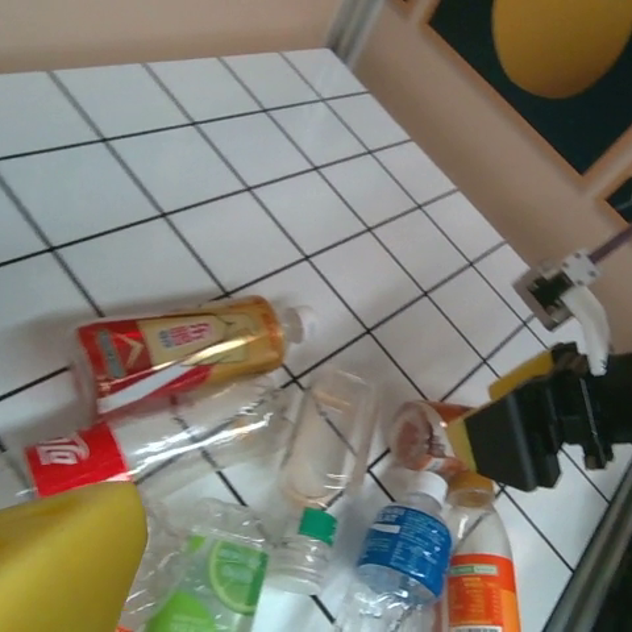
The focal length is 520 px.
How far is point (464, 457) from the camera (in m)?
0.335
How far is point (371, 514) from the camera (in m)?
0.424
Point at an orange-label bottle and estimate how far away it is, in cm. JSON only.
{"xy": [481, 579], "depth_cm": 37.6}
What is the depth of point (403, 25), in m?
0.748
